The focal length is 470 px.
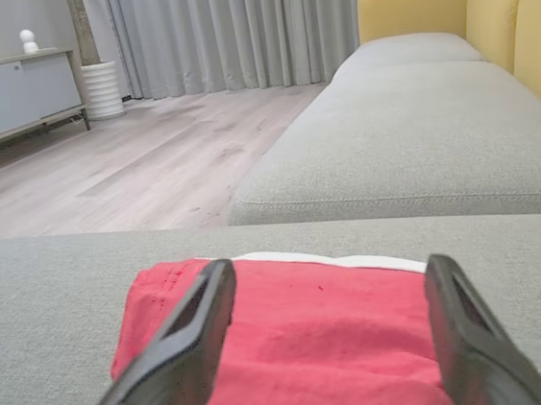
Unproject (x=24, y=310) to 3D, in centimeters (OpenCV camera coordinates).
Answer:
(-19.2, 8.5, 38.7)

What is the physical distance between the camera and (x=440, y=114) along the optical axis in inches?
32.94

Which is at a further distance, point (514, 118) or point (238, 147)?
point (238, 147)

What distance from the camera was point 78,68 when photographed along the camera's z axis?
10.117 ft

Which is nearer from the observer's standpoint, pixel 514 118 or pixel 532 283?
pixel 532 283

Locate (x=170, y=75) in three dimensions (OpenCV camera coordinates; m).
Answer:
(-0.789, -1.015, 3.986)

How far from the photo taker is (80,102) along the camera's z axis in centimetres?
309.1

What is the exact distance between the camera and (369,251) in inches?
15.45

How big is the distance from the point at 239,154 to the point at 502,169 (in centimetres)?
160.0

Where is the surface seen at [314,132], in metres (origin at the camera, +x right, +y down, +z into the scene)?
(0.080, -0.123, 0.850)

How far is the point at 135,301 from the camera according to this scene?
25.4 centimetres

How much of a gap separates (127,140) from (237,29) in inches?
59.02

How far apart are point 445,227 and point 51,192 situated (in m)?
1.886

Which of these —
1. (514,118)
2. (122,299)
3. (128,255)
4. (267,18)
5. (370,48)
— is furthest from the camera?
(267,18)

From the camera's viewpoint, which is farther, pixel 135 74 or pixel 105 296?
pixel 135 74

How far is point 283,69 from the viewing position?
3.728m

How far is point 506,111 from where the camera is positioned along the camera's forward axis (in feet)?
2.746

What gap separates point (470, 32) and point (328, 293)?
2.410 m

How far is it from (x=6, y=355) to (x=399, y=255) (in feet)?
0.967

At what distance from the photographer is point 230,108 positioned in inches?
124.85

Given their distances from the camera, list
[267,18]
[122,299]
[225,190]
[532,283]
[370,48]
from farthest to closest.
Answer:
1. [267,18]
2. [370,48]
3. [225,190]
4. [122,299]
5. [532,283]

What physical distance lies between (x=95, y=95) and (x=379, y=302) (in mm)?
3407

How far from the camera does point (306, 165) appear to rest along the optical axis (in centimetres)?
70.8
